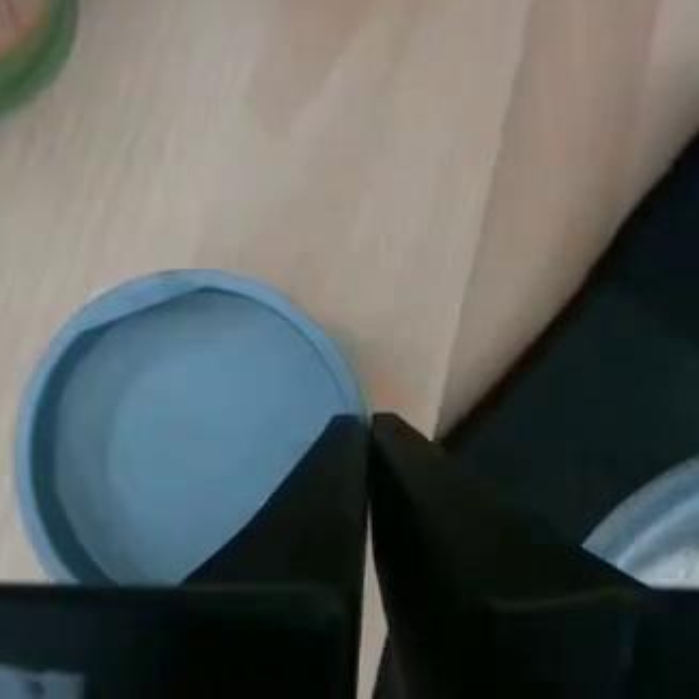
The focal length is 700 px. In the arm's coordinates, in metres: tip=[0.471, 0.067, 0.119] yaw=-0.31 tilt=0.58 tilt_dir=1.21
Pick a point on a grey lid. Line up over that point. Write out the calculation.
Grey lid: at (192, 386)
Where the gripper would land: (326, 458)
Offset right in the image ≈ -0.030 m
Offset up in the image ≈ 0.012 m
Image right, in the arm's axes = (cos(yaw), sin(yaw)) = (cos(-0.31), sin(-0.31)) = (0.952, -0.305)
Image up, in the arm's axes = (-sin(yaw), cos(yaw)) = (0.305, 0.952)
Move = offset right · image right + offset up · image up = -0.030 · (0.952, -0.305) + 0.012 · (0.305, 0.952) = (-0.025, 0.021) m
Goal = tip + move = (0.471, 0.067) + (-0.025, 0.021) = (0.446, 0.088) m
Length of the move = √((-0.025)² + 0.021²) = 0.033 m
Lined up to begin with (within 0.02 m)? 0.033 ≥ 0.02, so no
